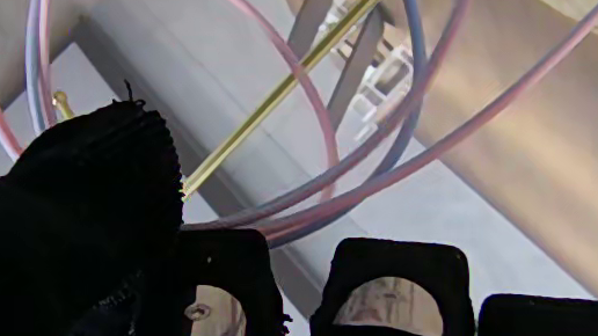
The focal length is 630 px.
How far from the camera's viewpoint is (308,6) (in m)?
0.624

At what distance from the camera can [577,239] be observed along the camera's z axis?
481 mm

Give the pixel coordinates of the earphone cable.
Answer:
[245,6]

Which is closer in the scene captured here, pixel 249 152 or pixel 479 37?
pixel 479 37

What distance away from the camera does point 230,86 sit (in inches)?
25.72

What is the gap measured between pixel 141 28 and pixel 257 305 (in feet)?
2.269

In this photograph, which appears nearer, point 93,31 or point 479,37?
point 479,37

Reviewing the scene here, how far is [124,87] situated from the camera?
717mm

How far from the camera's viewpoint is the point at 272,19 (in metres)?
0.639

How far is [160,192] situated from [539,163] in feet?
1.504

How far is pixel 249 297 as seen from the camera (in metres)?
0.088

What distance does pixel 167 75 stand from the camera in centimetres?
69.4

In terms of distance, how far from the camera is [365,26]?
0.594 m

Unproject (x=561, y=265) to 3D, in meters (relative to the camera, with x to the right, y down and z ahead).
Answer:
(0.191, 0.073, 0.482)

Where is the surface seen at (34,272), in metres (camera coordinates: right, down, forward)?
(-0.029, 0.011, 0.065)

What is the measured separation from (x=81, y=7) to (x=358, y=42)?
390mm

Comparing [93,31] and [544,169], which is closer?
[544,169]

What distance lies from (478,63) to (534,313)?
48.7cm
